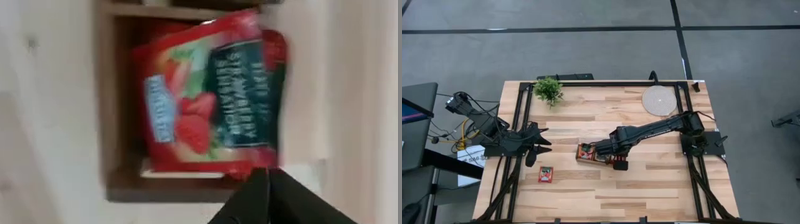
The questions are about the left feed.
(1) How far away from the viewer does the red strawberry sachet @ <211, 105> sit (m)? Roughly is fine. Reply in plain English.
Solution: The red strawberry sachet @ <211, 105> has a depth from the camera of 0.15 m.
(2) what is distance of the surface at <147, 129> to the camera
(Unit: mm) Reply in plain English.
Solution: Looking through the camera, the surface at <147, 129> is about 169 mm away.
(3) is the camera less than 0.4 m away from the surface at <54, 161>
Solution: Yes.
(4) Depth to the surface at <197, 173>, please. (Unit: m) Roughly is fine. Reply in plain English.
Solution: In camera coordinates, the surface at <197, 173> has a depth of 0.16 m.
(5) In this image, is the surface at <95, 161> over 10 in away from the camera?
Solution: No.
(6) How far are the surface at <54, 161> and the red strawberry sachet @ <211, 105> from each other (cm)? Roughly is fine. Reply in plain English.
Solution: The estimated distance from the red strawberry sachet @ <211, 105> to the surface at <54, 161> is 12 cm.
